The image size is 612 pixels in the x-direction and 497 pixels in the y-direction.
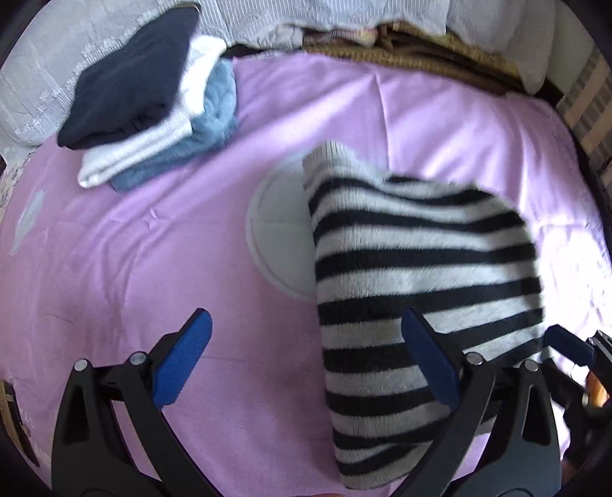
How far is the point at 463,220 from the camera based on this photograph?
0.539ft

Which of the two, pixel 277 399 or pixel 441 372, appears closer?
pixel 441 372

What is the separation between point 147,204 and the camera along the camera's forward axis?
203 mm

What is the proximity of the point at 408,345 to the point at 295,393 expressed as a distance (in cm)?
8.8

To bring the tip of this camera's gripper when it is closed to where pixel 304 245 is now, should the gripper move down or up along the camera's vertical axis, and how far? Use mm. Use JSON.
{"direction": "up", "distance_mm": 33}

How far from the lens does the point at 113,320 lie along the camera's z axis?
0.150 meters

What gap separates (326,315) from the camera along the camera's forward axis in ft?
0.441

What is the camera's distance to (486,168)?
0.235m

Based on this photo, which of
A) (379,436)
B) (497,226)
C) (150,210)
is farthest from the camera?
(150,210)

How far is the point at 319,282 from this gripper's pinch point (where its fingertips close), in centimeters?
2.1

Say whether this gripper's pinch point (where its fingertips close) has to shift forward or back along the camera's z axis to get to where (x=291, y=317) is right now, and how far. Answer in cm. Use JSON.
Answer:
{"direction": "forward", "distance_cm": 3.4}

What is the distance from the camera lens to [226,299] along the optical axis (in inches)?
6.60

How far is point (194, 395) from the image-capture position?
0.433ft

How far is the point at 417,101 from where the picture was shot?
0.886 feet

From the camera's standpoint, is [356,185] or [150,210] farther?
[150,210]

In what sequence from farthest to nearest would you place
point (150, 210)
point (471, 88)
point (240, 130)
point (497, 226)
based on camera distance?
1. point (471, 88)
2. point (240, 130)
3. point (150, 210)
4. point (497, 226)

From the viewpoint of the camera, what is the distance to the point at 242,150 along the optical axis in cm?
22.4

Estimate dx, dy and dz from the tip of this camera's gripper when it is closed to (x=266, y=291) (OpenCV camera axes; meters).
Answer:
(-0.029, 0.001, 0.041)

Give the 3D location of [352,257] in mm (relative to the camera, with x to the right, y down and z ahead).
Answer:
(27, 8, 134)

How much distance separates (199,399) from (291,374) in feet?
0.237

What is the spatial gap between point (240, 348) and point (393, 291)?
0.110 m

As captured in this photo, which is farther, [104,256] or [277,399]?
[104,256]

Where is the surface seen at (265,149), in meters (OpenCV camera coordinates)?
(-0.042, -0.099, 0.230)

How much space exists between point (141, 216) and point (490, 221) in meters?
0.329

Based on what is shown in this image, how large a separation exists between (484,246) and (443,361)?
0.133 metres

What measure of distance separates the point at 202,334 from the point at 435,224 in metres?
0.164

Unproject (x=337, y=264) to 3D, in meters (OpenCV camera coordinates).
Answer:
(0.019, 0.012, 0.136)
